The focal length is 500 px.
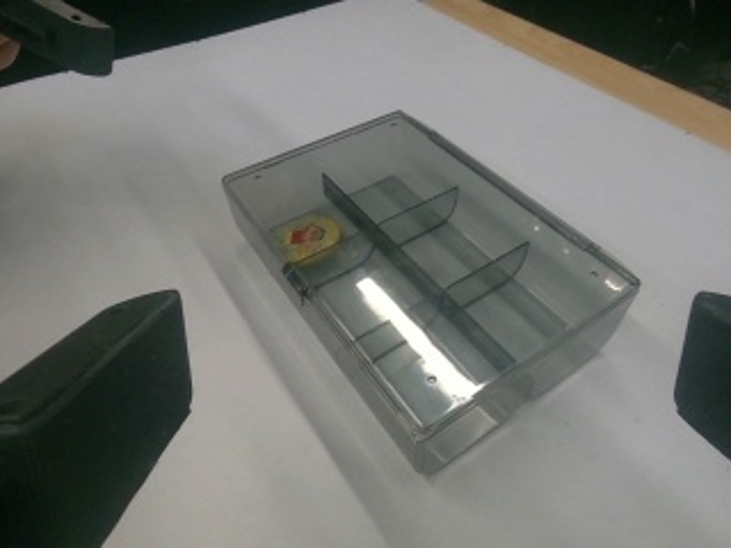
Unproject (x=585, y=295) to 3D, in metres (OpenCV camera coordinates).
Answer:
(0.111, 0.011, 0.247)

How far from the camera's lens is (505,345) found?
0.800ft

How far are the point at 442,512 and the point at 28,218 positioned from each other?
0.319 m

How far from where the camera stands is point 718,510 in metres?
0.195

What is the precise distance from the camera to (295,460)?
21.6cm

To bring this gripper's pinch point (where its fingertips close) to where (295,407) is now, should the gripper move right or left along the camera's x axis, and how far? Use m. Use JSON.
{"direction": "left", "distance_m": 0.044}

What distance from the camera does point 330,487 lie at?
20.8 centimetres

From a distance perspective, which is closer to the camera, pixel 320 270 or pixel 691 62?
pixel 320 270

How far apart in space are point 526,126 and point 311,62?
217 millimetres

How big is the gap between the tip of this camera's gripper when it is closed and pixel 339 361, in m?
0.124

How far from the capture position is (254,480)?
211 mm

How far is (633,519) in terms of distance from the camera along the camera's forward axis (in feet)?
0.636

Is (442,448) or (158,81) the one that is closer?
(442,448)

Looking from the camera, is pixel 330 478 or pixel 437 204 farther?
pixel 437 204

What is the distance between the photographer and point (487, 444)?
0.714 ft

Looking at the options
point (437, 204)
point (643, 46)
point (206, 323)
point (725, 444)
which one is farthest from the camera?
point (643, 46)

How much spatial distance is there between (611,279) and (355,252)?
137 mm

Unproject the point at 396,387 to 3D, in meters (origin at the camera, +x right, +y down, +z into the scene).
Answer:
(0.015, 0.053, 0.234)

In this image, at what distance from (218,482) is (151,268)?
0.143m

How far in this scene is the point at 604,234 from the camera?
0.303m

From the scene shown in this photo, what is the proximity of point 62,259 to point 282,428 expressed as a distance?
18.6cm

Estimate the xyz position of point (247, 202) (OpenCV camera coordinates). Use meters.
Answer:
(-0.069, -0.042, 0.292)

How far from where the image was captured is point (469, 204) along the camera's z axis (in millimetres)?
297

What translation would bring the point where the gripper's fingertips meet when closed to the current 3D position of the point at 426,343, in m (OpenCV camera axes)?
(0.019, 0.029, 0.137)

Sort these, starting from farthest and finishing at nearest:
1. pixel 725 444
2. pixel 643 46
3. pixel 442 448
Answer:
1. pixel 643 46
2. pixel 442 448
3. pixel 725 444

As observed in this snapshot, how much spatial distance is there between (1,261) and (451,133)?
12.47 inches

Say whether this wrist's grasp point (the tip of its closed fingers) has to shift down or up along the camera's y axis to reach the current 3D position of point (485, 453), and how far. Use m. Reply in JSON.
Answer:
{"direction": "down", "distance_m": 0.072}
